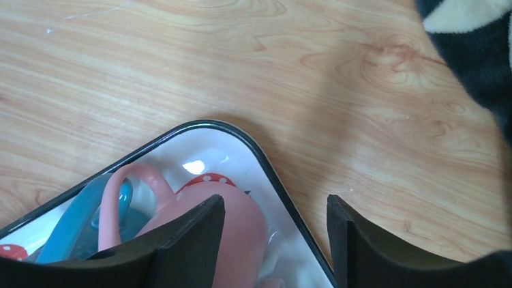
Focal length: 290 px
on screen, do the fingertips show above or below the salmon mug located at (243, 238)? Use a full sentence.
The fingertips appear above the salmon mug located at (243, 238) in the picture.
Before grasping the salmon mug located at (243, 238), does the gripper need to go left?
Yes.
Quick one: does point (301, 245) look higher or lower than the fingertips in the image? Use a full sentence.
Point (301, 245) is lower in the image.
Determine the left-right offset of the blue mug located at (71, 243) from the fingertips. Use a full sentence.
Laterally, the blue mug located at (71, 243) lies away from the gripper tips by 11.7 centimeters to the left.
